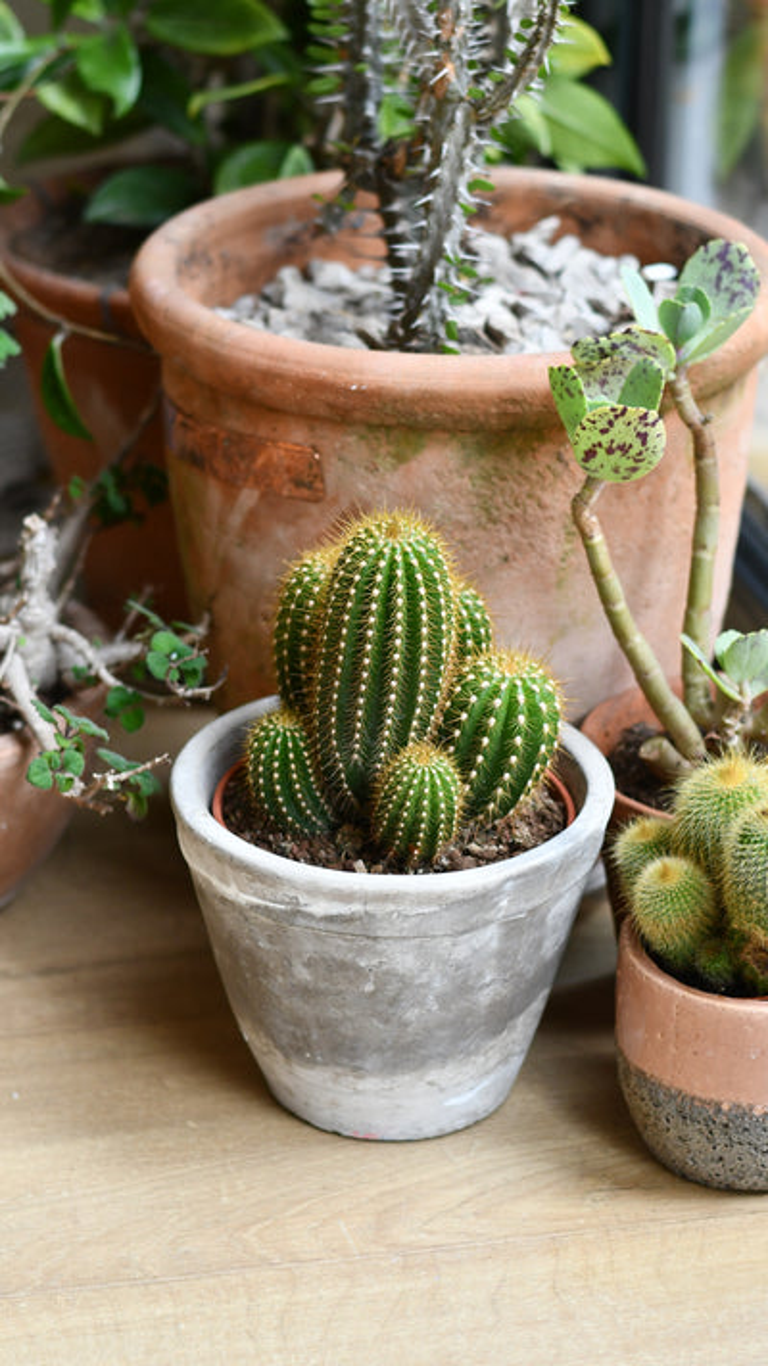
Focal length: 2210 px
Camera distance of the terracotta pot rim at (239, 764)?
Options: 1112 millimetres | 710 millimetres
=> 710 millimetres
If you stretched a string from the small potted plant at (390, 841) straight to pixel (521, 921), how long would it be?
Options: 359 millimetres | 180 millimetres | 91 millimetres | 45 millimetres
=> 45 millimetres
Tell me how far it is between the terracotta pot rim at (239, 764) and pixel (302, 1146).
Options: 63 millimetres | 33 millimetres | 122 millimetres
=> 122 millimetres
I need the actual distance from the cactus at (396, 697) to the gray concrete pot at (386, 956), not the on-screen one.
Options: 23 millimetres | 76 millimetres | 139 millimetres | 42 millimetres
=> 76 millimetres
